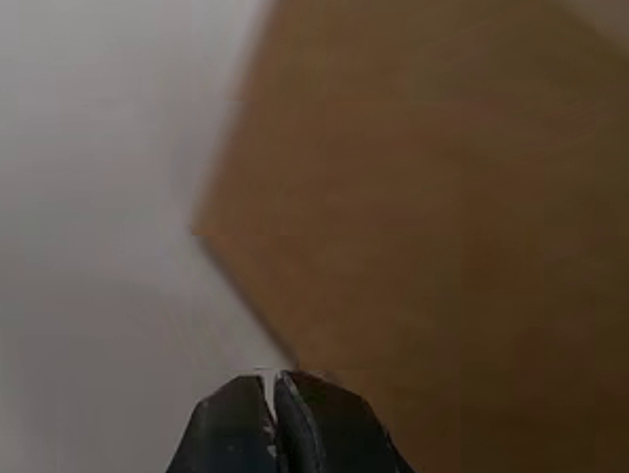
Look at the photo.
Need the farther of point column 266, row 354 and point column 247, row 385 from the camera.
Point column 266, row 354
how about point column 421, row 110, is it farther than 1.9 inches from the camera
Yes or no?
Yes
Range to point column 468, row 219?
About 3.2 inches
